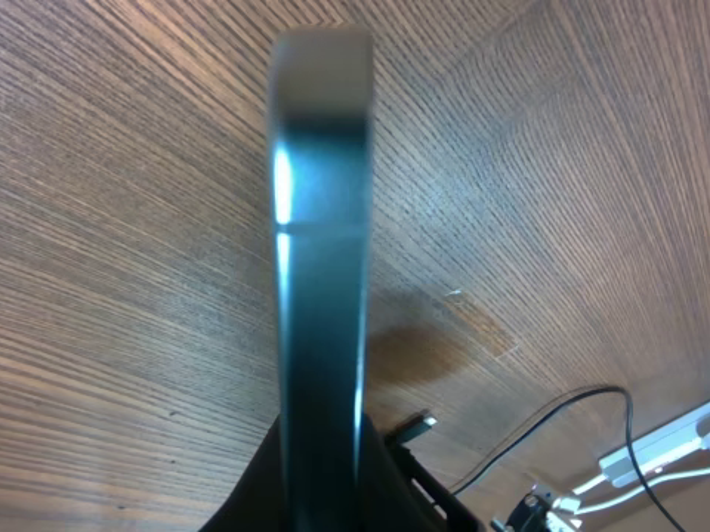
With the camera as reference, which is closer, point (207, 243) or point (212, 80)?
point (212, 80)

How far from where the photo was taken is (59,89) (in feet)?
0.421

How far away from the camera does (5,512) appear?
26.0 centimetres

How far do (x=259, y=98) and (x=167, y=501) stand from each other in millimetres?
280

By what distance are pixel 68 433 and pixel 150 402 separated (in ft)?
0.145

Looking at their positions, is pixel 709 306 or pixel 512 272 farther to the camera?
pixel 709 306

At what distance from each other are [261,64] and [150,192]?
0.186ft

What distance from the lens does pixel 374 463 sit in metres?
0.071

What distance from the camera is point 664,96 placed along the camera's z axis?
20.5cm

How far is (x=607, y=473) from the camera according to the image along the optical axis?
54.6 cm

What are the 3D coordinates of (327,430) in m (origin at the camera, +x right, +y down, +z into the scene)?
(-0.003, 0.020, 0.059)

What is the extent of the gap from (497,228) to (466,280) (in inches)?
1.27

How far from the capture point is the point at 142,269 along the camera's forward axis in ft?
0.584

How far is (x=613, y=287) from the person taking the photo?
0.297 meters

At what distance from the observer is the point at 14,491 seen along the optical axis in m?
0.249

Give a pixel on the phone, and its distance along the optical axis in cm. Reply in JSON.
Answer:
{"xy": [324, 222], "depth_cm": 4.8}

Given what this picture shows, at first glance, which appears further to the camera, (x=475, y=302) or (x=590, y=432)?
(x=590, y=432)

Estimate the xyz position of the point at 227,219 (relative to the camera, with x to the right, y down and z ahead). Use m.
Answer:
(-0.048, -0.017, 0.175)
